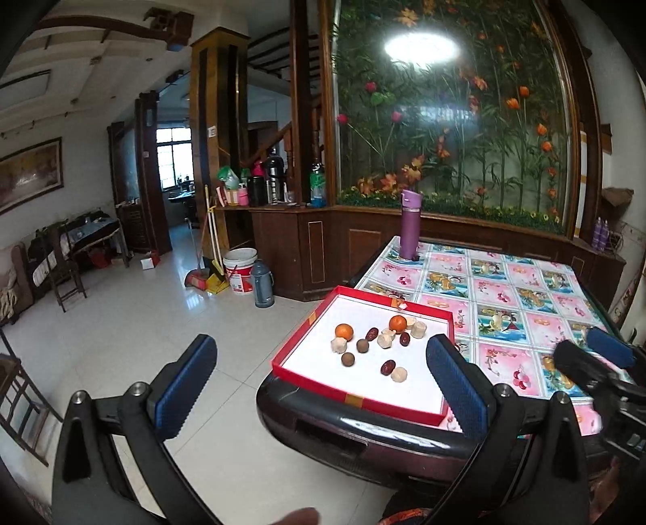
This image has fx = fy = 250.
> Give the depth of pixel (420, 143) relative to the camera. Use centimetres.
131.4 cm
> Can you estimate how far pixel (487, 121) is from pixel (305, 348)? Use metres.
1.608 m
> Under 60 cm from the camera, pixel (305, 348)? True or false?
true
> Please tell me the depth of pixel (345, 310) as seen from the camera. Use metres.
0.494 m
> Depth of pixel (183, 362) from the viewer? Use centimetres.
8.1 cm
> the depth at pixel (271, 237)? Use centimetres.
178.4 cm
